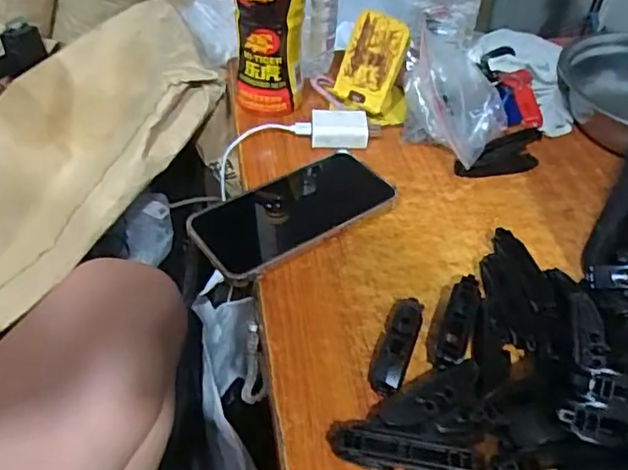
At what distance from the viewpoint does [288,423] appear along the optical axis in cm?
35.8

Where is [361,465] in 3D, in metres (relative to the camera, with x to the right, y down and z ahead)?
(0.027, 0.131, 0.340)

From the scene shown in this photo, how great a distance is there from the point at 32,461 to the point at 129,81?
1.826ft

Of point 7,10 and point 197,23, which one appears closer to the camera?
point 197,23

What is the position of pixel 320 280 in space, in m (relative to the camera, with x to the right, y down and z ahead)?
(0.004, 0.034, 0.439)

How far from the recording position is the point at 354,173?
0.708 metres

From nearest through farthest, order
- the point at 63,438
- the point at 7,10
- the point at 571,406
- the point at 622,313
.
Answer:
the point at 571,406
the point at 63,438
the point at 622,313
the point at 7,10

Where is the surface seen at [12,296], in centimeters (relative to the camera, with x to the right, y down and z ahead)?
(-37.2, 7.5, 70.4)

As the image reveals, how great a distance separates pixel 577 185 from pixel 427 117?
0.150 metres

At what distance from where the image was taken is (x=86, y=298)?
40.8 cm

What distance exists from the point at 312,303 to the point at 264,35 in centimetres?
25.7

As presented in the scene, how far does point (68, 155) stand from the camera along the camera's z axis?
2.525 ft

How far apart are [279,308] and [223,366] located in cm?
46.2

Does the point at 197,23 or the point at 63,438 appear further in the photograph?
the point at 197,23

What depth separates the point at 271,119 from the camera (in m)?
0.582

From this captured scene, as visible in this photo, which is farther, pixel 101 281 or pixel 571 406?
pixel 101 281

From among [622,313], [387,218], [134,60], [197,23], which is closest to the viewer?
[622,313]

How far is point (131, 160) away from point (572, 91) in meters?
0.493

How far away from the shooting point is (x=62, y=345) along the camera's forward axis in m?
0.387

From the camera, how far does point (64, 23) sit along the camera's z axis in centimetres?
134.1

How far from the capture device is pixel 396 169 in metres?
0.542

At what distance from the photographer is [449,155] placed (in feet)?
1.812

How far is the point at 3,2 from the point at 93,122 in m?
0.634
